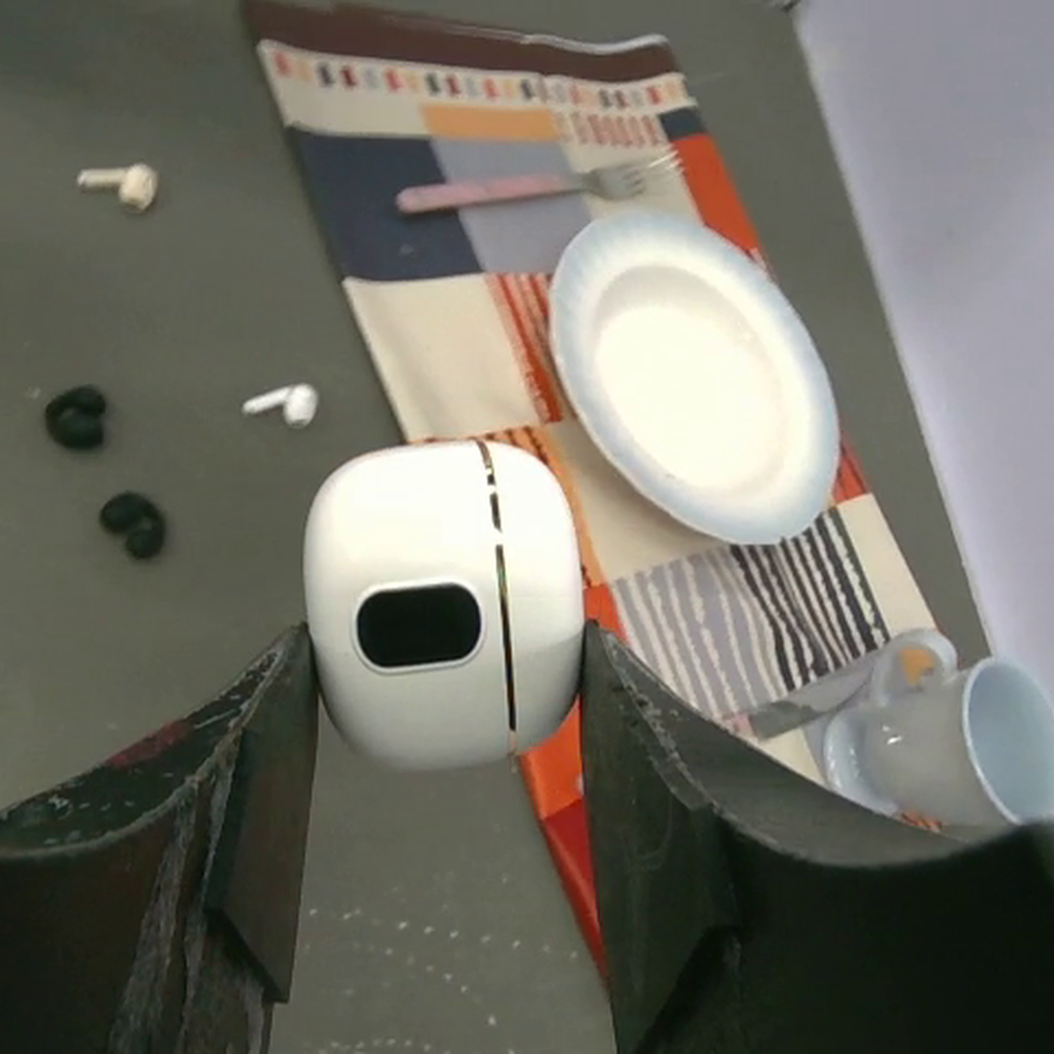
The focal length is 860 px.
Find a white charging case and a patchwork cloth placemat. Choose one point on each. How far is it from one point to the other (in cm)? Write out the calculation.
White charging case: pixel (444, 582), depth ≈ 12.9 cm
Patchwork cloth placemat: pixel (391, 99), depth ≈ 48.8 cm
Difference across the image ≈ 25.8 cm
Depth difference = 48.8 - 12.9 = 35.9 cm
Total distance = √(difference across the image² + depth difference²) = √(25.8² + 35.9²) = 44.2 cm
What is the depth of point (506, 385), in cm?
45.8
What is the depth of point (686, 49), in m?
0.659
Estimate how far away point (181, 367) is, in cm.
37.6
